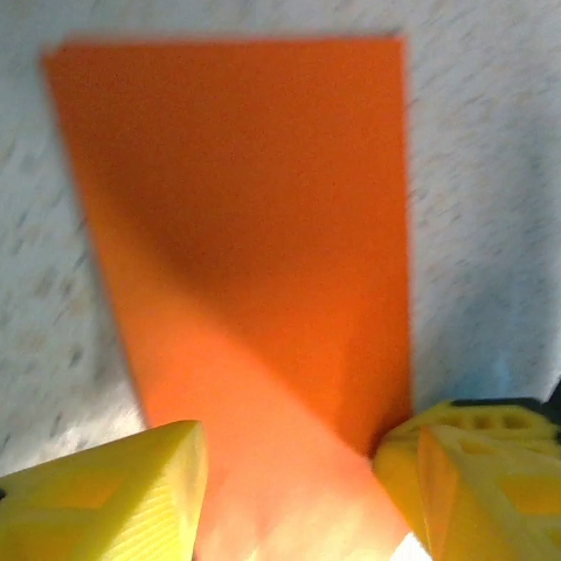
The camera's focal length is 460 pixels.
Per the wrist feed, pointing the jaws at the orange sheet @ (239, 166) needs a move up.
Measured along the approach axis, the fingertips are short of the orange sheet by 4.4cm.
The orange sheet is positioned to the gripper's left.
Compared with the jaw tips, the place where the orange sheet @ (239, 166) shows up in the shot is higher.
